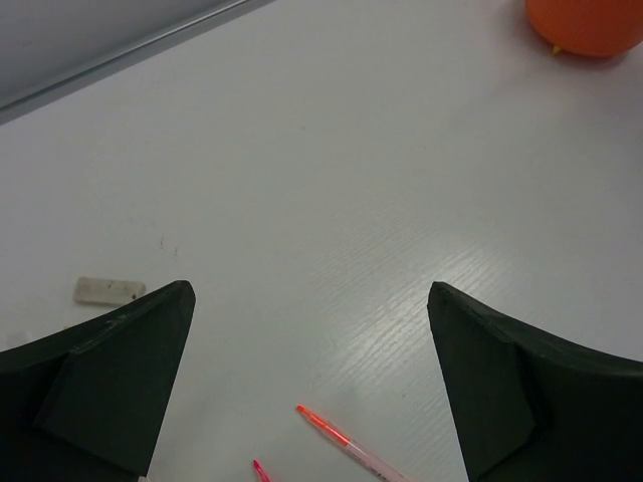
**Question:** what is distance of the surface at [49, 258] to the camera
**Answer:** ~34.2 cm

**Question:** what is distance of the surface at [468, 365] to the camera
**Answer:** ~10.9 cm

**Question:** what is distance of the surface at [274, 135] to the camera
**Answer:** ~40.1 cm

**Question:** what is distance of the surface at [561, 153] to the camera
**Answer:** ~39.9 cm

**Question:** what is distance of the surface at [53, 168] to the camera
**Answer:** ~38.0 cm

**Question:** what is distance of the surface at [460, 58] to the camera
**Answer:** ~45.0 cm

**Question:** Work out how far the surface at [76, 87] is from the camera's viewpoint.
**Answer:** ~42.8 cm

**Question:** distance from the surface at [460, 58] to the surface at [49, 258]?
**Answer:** ~47.3 cm

